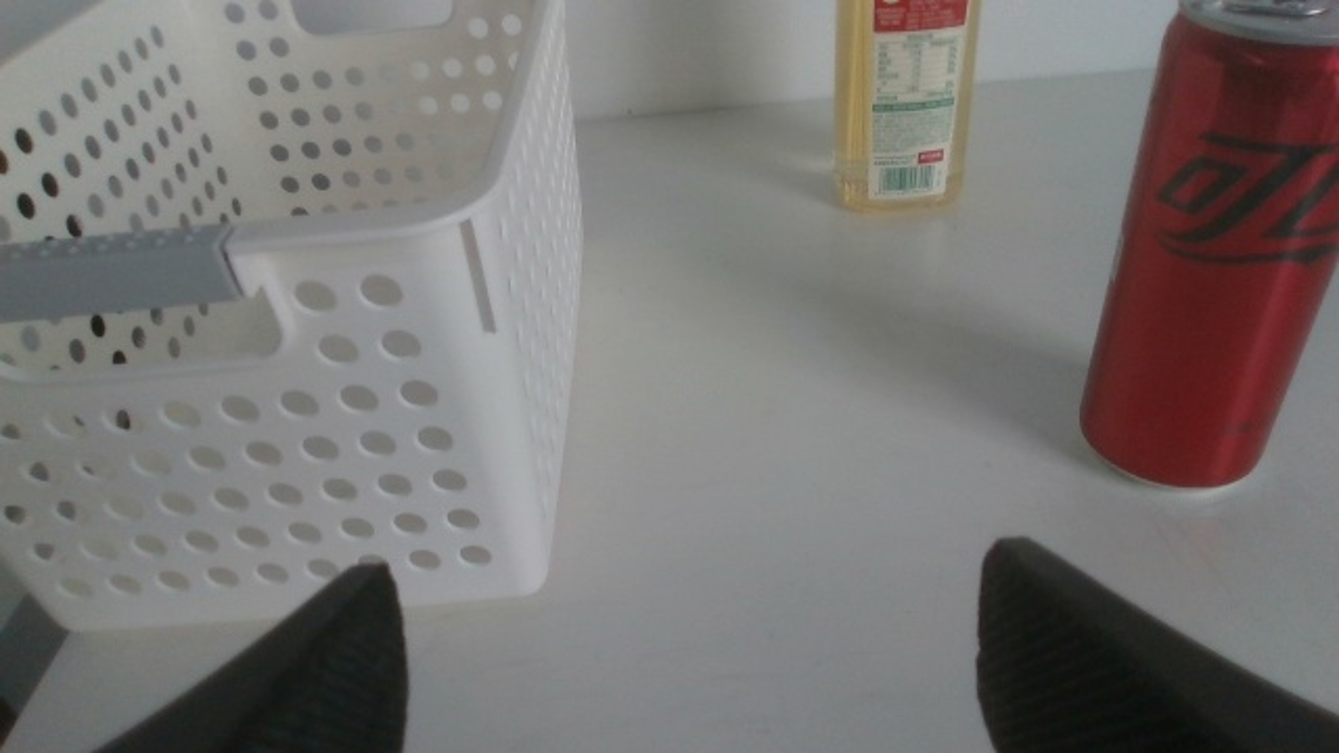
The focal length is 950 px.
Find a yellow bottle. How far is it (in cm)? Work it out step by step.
Position in the image: (904, 38)
Edge pixels: (835, 103), (969, 106)
Span in pixels = √((969 - 835)² + (106 - 103)²) = 134 px
Actual span ≈ 6.0 cm
Depth = focal length × actual span / span in pixels = 950 × 6.0 / 134 = 42.5 cm
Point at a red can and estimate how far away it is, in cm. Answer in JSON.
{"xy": [1229, 241], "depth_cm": 25.1}
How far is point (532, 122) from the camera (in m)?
0.290
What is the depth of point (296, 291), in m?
0.214
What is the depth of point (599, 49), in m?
0.581
